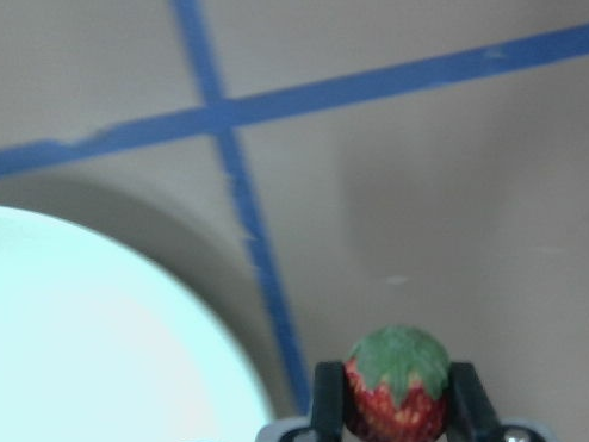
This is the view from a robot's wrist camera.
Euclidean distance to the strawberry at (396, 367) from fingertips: 1.8 centimeters.
